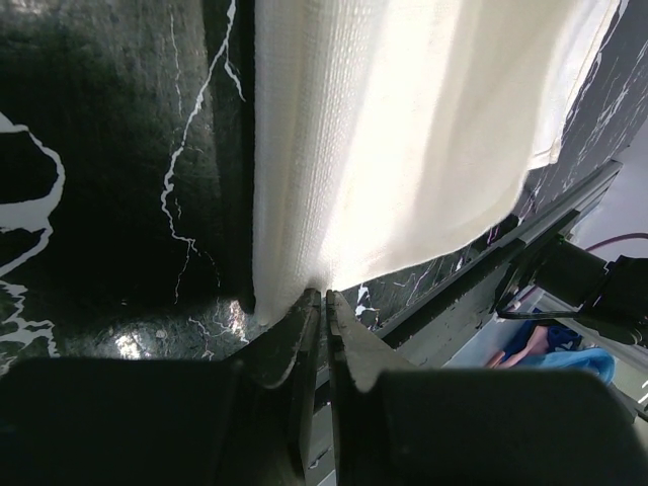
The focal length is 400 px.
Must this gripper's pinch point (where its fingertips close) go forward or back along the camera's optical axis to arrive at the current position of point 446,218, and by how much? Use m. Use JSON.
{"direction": "forward", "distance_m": 0.058}

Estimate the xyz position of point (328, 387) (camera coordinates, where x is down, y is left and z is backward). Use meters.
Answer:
(0.083, -0.002, -0.232)

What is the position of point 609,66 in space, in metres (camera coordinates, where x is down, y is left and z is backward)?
(-0.133, -0.210, -0.289)

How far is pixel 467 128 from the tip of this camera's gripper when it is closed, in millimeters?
105

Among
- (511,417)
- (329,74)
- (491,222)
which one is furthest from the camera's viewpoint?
(491,222)

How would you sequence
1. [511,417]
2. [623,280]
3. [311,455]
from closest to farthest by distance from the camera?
[511,417] → [311,455] → [623,280]

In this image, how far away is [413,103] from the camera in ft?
0.475

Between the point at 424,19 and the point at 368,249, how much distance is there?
88 millimetres

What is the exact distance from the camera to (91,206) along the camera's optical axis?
8.0cm

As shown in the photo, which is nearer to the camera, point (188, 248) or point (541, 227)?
point (188, 248)

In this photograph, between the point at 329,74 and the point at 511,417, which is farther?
the point at 329,74

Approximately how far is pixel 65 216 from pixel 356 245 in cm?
10.7

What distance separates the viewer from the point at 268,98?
9.6 cm

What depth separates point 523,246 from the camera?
0.405 m

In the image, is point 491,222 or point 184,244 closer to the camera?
point 184,244

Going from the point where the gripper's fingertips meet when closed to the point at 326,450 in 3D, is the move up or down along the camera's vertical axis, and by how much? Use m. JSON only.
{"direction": "down", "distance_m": 0.124}

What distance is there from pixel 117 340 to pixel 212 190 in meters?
0.047

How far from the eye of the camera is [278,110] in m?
0.100

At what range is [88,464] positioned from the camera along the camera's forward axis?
3.0cm

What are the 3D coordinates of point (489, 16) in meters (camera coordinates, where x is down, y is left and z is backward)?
(-0.089, -0.063, -0.151)

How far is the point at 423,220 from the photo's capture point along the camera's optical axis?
0.193 meters

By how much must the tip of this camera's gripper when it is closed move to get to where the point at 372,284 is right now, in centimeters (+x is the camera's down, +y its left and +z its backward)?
(-0.1, -2.5, -4.7)

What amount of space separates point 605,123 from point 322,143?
15.71 inches

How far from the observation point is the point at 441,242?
0.698 ft

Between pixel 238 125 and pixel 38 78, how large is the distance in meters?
0.040

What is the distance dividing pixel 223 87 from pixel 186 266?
0.047 meters

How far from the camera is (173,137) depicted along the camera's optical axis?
8.5 cm
